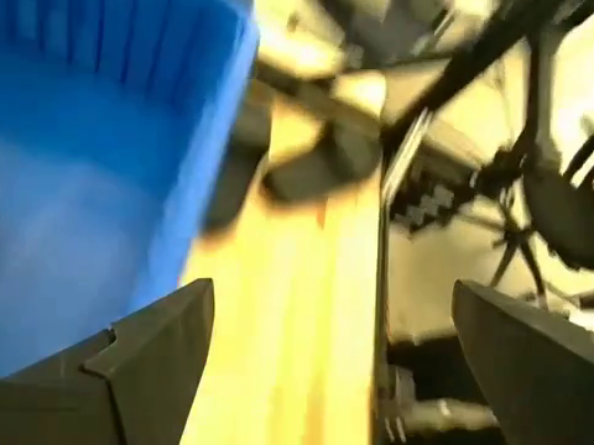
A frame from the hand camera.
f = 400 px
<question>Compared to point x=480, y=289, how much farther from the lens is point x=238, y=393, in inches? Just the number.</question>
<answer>13.6</answer>
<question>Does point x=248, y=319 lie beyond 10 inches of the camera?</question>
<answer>Yes.</answer>
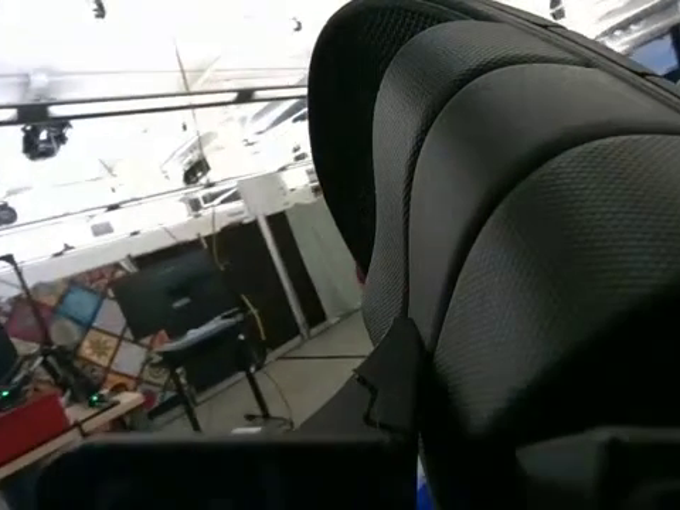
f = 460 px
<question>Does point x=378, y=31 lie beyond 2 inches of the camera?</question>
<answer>Yes.</answer>
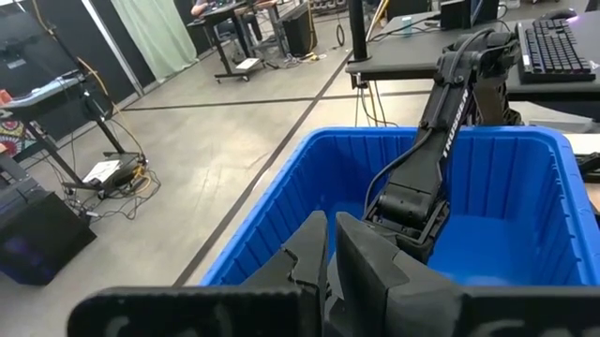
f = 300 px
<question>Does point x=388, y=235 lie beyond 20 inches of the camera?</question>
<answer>No.</answer>
